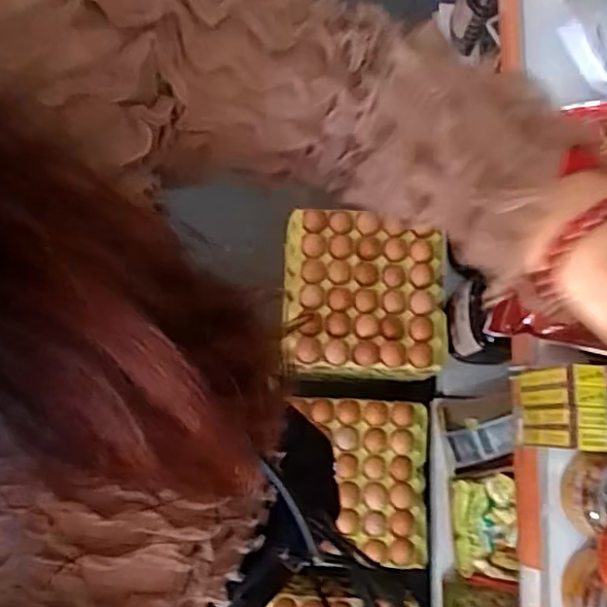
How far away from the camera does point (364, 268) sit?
1.20m

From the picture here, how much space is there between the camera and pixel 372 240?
3.955 feet

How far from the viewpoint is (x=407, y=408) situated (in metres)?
1.23

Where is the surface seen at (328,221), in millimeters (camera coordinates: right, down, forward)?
(48, -155, 1209)

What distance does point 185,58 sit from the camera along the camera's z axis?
0.793 ft

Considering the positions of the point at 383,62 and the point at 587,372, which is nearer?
the point at 383,62

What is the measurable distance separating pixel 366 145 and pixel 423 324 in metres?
0.87

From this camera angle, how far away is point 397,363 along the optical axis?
1.14 meters

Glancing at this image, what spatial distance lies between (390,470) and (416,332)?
0.880 ft

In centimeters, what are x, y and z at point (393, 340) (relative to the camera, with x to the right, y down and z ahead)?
(16.4, 6.6, 116.3)

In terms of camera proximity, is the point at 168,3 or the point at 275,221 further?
the point at 275,221

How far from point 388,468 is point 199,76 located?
1.06 metres

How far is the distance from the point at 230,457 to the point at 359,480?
3.269 feet

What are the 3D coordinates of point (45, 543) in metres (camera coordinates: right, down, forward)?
(-0.095, 0.088, 0.235)

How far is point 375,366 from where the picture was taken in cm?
115.2

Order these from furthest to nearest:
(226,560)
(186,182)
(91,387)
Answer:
(226,560) > (186,182) > (91,387)

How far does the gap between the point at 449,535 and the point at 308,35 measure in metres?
1.10

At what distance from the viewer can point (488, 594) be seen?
1150mm

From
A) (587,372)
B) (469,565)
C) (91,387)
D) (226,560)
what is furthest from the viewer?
(469,565)

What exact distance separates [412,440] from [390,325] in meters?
0.23

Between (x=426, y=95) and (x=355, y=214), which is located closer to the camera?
(x=426, y=95)

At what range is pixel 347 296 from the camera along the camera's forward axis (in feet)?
3.89

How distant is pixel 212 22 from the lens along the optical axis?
0.841 feet
